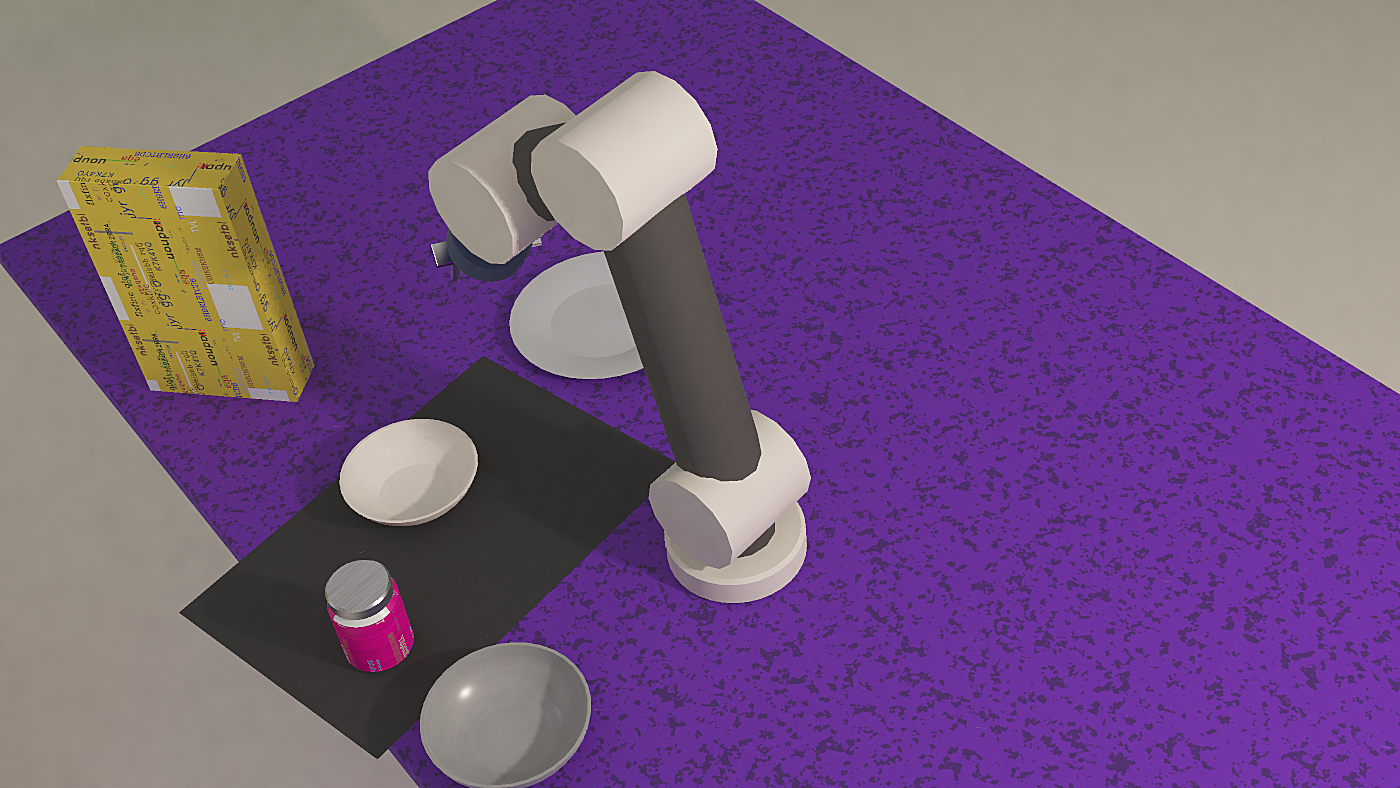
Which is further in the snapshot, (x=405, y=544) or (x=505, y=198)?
(x=405, y=544)

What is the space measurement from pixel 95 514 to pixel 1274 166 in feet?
7.412

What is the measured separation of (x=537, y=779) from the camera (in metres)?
1.470

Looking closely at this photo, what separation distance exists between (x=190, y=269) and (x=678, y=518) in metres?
0.570

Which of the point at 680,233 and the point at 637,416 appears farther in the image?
the point at 637,416

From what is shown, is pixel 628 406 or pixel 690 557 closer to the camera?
pixel 690 557

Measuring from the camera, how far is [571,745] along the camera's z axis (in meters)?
1.515

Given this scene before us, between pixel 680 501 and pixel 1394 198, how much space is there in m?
2.178

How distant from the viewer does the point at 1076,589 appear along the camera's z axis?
1.605 meters

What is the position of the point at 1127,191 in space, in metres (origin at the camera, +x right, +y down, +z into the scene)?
(0.817, -0.387, 3.328)

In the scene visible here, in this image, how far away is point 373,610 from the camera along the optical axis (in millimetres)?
1550

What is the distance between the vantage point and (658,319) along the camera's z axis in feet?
4.759

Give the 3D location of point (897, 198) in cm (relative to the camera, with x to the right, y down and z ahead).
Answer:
(22.9, -22.6, 201.8)

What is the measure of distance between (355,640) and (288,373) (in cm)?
38.7

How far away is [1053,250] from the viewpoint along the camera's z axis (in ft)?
6.338

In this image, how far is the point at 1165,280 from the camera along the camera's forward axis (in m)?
1.882

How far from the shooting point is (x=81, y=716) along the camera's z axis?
2685mm
